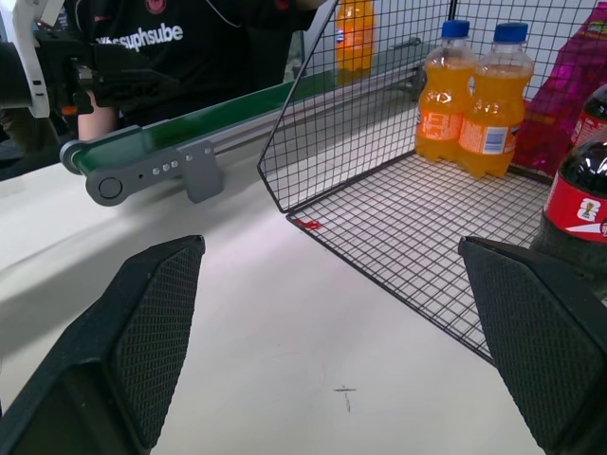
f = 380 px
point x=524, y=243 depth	34.2 cm
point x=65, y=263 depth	37.0 cm
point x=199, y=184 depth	43.7 cm
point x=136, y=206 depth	45.0 cm
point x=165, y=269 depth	7.7 cm
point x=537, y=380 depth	7.0 cm
